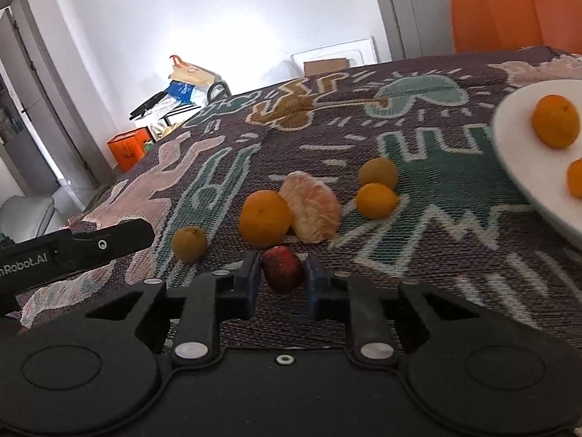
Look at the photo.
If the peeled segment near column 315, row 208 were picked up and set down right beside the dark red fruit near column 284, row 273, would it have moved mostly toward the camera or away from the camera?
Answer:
toward the camera
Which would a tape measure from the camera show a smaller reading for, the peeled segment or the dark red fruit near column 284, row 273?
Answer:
the dark red fruit
